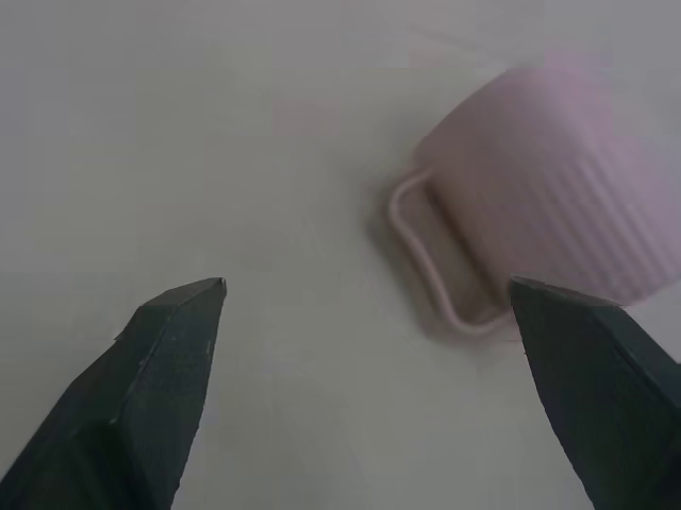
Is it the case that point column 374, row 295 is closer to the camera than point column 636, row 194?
no
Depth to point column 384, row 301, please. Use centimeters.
17.3
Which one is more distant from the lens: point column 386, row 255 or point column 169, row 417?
point column 386, row 255
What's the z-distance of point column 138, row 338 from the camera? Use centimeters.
6.5
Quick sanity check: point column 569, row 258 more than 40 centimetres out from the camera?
no
